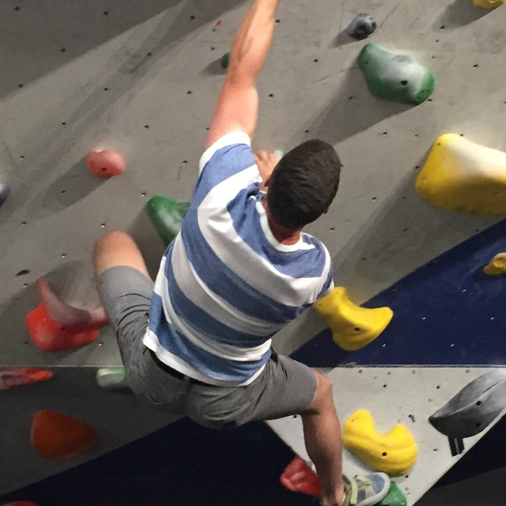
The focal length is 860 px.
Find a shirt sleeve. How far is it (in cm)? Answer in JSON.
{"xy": [227, 167], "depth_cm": 234.3}
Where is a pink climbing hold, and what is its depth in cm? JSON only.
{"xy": [62, 323], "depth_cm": 305.9}
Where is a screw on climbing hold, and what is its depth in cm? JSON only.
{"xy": [105, 163], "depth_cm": 272.8}
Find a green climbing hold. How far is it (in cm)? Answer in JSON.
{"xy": [395, 76], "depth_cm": 265.6}
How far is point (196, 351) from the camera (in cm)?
252.3
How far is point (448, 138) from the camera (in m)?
2.809
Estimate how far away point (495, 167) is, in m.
2.774
